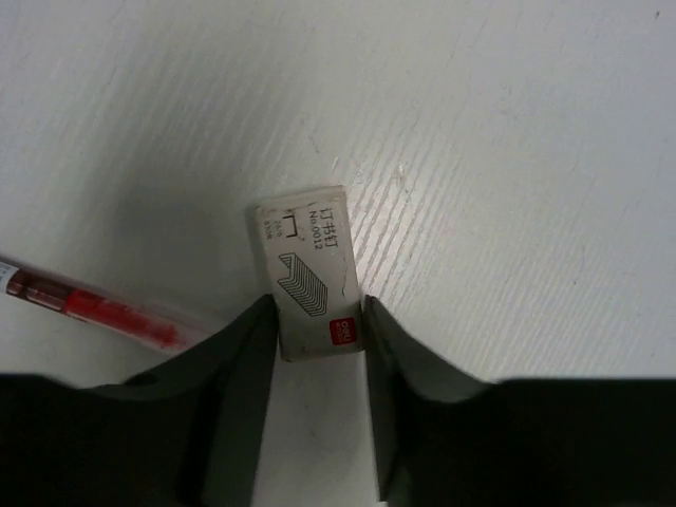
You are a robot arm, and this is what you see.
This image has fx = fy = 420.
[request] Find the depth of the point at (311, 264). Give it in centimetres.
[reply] I'd say 13.5 centimetres.
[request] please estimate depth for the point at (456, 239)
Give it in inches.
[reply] I'd estimate 6.3 inches.
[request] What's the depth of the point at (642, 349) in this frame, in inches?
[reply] The camera is 6.9 inches from the point at (642, 349).
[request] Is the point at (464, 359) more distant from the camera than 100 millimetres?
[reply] yes
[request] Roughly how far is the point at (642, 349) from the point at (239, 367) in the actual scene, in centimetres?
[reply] Best guess: 17.6 centimetres.
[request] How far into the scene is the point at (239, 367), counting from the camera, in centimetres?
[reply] 8.8 centimetres from the camera.
